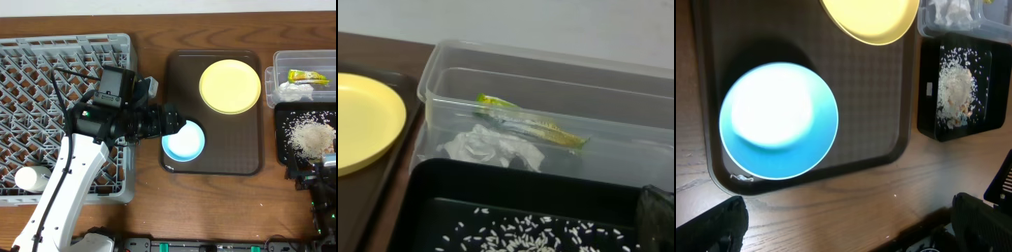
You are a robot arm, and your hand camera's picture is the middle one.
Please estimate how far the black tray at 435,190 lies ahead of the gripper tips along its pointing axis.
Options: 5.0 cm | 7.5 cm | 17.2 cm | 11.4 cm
17.2 cm
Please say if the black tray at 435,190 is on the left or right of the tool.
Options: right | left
left
